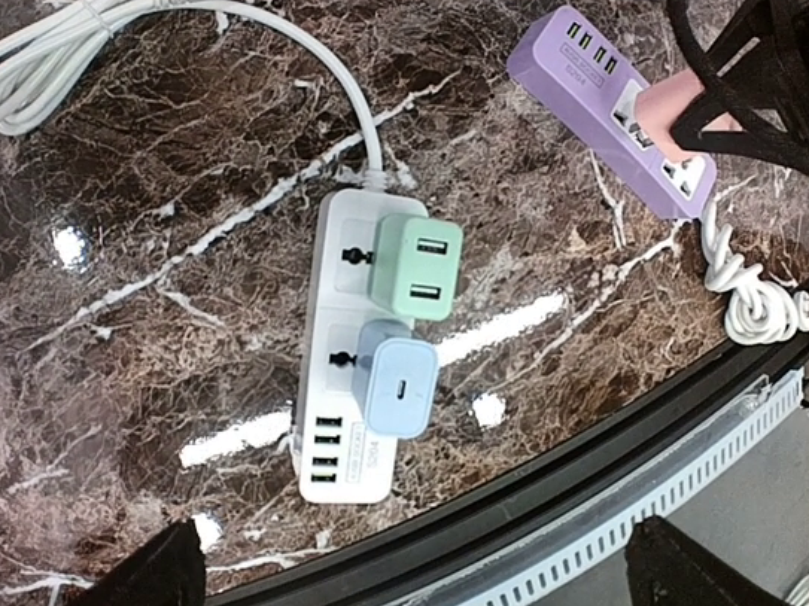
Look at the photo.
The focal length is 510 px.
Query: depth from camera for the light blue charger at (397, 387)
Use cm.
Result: 20.4 centimeters.
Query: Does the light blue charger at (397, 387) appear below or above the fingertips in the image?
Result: In the image, the light blue charger at (397, 387) is above the fingertips.
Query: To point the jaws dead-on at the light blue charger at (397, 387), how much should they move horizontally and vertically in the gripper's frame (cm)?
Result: Aligning the claw with the light blue charger at (397, 387) in the gripper's own frame takes 0.9 centimeters to the left and 3.4 centimeters down.
